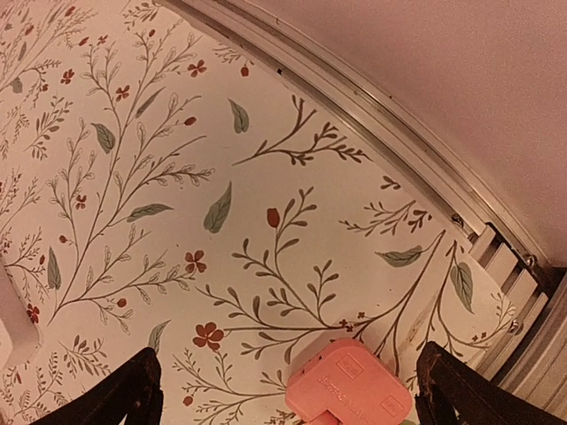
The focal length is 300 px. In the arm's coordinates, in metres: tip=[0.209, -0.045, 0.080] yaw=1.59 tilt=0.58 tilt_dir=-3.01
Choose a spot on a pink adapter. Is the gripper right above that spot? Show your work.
Pink adapter: pixel (345, 387)
Where the gripper would land: (297, 321)
Offset right in the picture ≈ 0.026 m
Offset up in the picture ≈ -0.037 m
Picture right, in the arm's axes = (cos(yaw), sin(yaw)) = (cos(1.59), sin(1.59)) = (-0.019, 1.000)
Picture up, in the arm's axes = (-sin(yaw), cos(yaw)) = (-1.000, -0.019)
Move = offset right * picture right + offset up * picture up = 0.026 * (-0.019, 1.000) + (-0.037) * (-1.000, -0.019) = (0.037, 0.027) m
Target = tip + move = (0.209, -0.045) + (0.037, 0.027) = (0.246, -0.018) m
Distance to move = sqrt(0.037^2 + 0.027^2) = 0.046 m
Lined up (within 0.02 m)? 0.046 >= 0.02, so no
